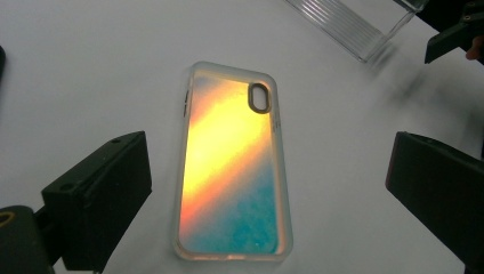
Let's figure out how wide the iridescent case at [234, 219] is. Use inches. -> ~3.0 in.
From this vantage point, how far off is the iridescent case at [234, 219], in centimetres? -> ~15.9 cm.
